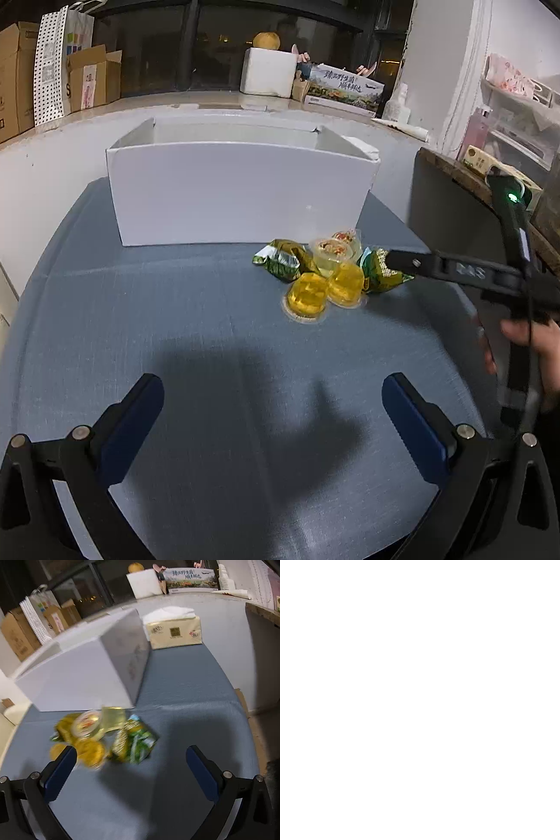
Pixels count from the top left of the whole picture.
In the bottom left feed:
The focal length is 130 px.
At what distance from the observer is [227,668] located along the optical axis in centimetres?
49.3

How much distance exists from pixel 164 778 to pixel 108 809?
7.4cm

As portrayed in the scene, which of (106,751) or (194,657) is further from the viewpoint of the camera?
(194,657)

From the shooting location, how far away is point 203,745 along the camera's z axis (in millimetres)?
137

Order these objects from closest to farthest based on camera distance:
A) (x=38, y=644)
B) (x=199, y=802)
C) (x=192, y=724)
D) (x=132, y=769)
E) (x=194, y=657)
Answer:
(x=199, y=802), (x=132, y=769), (x=192, y=724), (x=194, y=657), (x=38, y=644)

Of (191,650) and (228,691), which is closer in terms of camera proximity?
(228,691)

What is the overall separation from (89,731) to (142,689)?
11.8 centimetres

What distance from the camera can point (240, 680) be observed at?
0.52m

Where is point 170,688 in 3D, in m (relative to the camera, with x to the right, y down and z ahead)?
(0.050, -0.019, 0.215)

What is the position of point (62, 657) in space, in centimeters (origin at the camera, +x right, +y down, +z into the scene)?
(-10.1, -5.8, 14.7)

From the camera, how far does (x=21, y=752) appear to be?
20.3 centimetres

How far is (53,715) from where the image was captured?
0.26m

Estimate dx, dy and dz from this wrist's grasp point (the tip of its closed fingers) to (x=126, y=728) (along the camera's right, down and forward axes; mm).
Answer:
(-6, -13, 17)

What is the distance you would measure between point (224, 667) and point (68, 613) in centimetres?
97.0

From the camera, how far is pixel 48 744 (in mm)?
200

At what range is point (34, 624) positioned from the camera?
56.0cm

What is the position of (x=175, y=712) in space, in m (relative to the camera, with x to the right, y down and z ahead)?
(0.050, 0.017, 0.180)

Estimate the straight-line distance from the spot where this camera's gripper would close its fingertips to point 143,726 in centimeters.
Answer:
3.0

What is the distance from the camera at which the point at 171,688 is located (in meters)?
0.21

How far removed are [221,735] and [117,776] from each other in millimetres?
137

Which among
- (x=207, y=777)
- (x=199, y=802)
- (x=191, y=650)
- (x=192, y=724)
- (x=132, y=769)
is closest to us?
(x=207, y=777)

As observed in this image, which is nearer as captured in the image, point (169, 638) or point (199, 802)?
point (199, 802)

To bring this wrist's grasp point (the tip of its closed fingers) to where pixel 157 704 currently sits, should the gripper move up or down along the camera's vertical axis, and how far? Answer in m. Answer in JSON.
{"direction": "up", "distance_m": 0.039}

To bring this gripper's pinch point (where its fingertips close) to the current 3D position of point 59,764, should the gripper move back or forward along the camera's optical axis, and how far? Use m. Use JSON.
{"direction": "back", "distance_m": 0.055}

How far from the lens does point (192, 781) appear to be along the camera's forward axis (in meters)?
0.11

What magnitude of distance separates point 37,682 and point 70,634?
21.3 centimetres

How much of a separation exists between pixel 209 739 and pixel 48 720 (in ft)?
1.05
